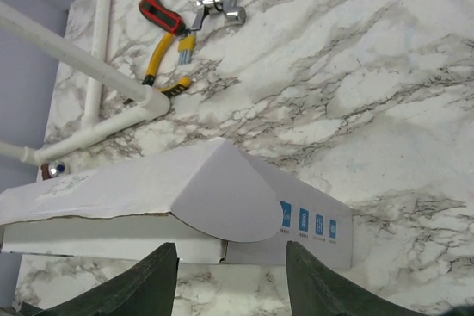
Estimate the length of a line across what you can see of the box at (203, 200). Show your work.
Actual span ≈ 31.4 cm
Edges: (1, 194), (346, 205)
Span in pixels = √((346 − 1)² + (205 − 194)²) = 345 px
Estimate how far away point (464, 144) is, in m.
0.296
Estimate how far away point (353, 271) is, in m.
0.331
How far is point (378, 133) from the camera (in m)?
0.341
